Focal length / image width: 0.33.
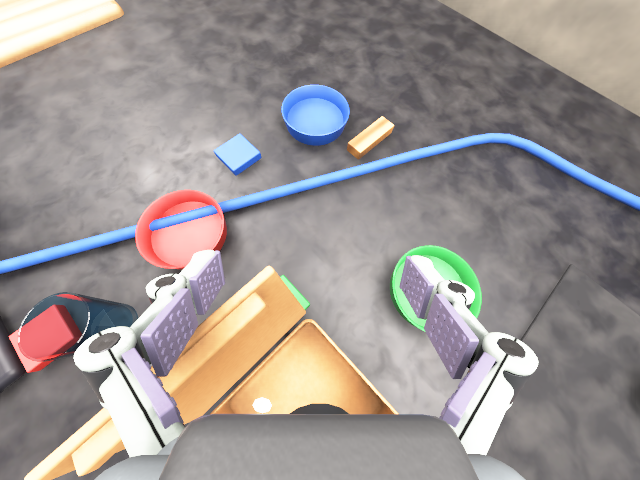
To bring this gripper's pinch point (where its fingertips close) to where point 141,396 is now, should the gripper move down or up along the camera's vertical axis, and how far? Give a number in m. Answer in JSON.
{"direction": "down", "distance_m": 0.024}

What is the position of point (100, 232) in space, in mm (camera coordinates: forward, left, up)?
(324, 304, 10)

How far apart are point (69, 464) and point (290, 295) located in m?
0.126

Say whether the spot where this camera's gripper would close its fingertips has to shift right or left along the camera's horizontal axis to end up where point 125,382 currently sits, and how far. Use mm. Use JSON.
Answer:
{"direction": "left", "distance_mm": 50}

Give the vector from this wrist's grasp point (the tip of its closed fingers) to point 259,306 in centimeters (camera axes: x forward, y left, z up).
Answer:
(-1.8, 2.8, -1.7)

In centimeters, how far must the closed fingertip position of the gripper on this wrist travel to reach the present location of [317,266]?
18.1

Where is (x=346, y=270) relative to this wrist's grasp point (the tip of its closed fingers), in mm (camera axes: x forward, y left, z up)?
(180, -40, -25)

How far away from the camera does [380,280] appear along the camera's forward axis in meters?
0.316

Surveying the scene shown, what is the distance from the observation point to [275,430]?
2.5cm

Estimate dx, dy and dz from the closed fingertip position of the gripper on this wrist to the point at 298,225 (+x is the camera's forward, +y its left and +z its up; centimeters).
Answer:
(20.0, 2.8, 3.8)

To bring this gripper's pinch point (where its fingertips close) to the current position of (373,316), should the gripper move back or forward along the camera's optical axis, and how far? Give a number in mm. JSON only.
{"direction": "forward", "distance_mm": 161}

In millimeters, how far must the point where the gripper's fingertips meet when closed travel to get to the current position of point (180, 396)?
114

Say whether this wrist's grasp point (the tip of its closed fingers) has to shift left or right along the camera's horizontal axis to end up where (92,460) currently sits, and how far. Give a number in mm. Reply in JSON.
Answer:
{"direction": "left", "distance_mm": 92}

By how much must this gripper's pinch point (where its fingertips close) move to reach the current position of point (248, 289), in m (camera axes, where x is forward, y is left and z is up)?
(-0.016, 0.034, -0.009)

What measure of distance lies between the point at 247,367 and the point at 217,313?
0.123 m

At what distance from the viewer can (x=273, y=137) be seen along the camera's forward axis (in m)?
0.391

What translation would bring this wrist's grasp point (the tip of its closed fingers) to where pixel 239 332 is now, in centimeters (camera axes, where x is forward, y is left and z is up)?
(-2.0, 3.7, -3.0)

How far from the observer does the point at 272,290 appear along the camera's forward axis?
14.1cm

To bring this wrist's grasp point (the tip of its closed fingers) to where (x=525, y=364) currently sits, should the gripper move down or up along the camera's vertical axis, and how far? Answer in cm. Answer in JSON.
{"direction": "down", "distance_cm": 2.2}

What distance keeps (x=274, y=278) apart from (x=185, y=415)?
0.138 m
